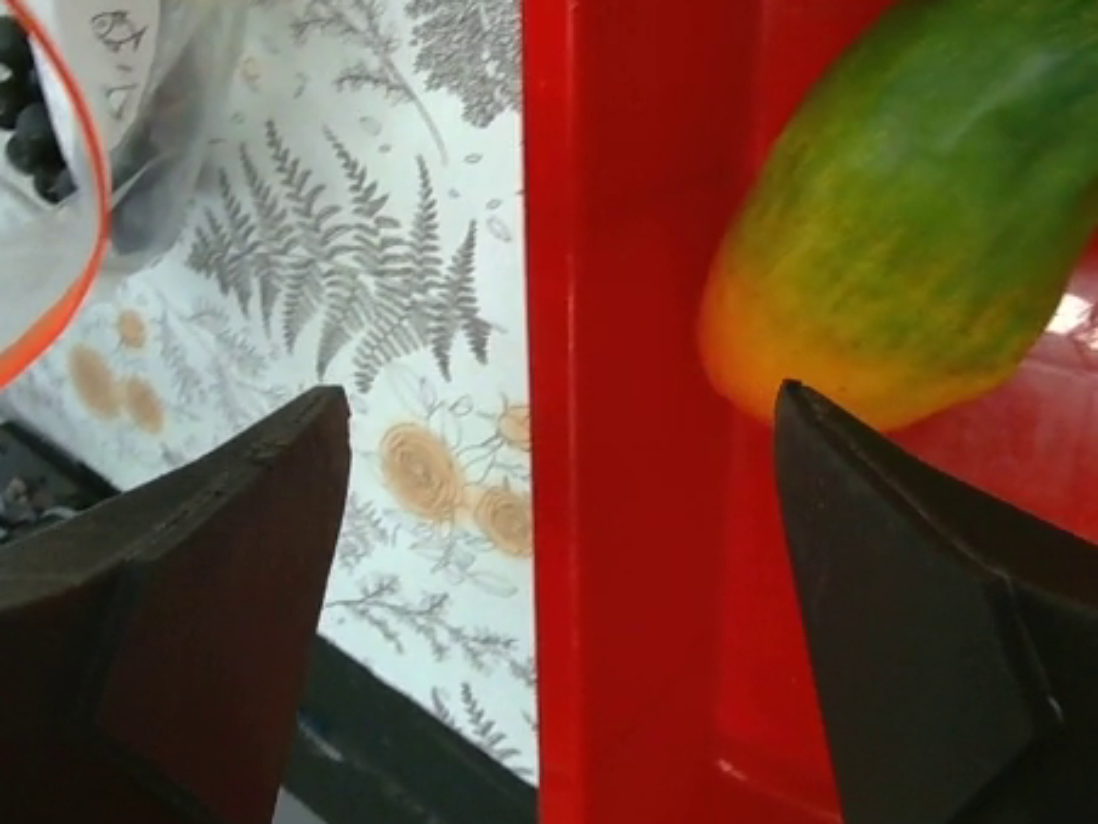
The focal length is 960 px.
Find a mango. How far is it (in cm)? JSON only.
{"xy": [958, 181], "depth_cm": 16.6}
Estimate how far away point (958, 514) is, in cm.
9.4
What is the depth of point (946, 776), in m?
0.083
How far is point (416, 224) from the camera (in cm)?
32.1
